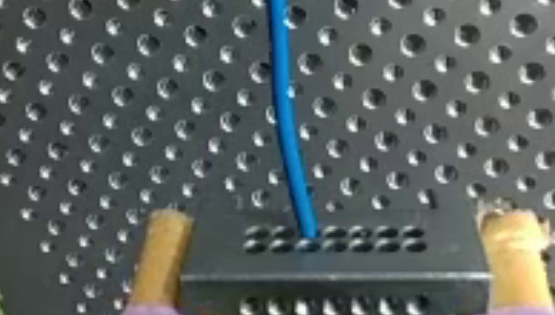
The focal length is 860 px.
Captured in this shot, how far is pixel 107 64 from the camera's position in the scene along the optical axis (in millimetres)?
343

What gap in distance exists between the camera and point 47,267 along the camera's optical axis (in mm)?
419

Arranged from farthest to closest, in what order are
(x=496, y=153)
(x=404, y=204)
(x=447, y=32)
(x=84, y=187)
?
(x=84, y=187) > (x=404, y=204) > (x=496, y=153) > (x=447, y=32)

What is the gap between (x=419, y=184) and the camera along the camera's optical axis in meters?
0.349

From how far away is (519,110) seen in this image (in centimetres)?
32.0

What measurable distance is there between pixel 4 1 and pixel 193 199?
11.1 centimetres

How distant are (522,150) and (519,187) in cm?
2.0

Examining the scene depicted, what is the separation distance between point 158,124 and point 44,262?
0.350 ft

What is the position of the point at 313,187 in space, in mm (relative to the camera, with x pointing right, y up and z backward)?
(15, -13, -360)

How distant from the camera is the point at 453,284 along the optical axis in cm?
11.6

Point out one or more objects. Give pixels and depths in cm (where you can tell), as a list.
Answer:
- blue cable (273,10)
- black connector block (336,282): 11.8 cm

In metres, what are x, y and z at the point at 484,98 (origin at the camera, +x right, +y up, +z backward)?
(0.078, 0.022, -0.319)

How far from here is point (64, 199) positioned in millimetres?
390

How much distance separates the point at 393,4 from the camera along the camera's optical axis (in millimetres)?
305

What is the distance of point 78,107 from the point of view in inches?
14.22

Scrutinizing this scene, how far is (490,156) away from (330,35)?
80 mm

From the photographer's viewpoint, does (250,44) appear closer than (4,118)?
Yes

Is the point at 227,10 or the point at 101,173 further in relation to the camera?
the point at 101,173
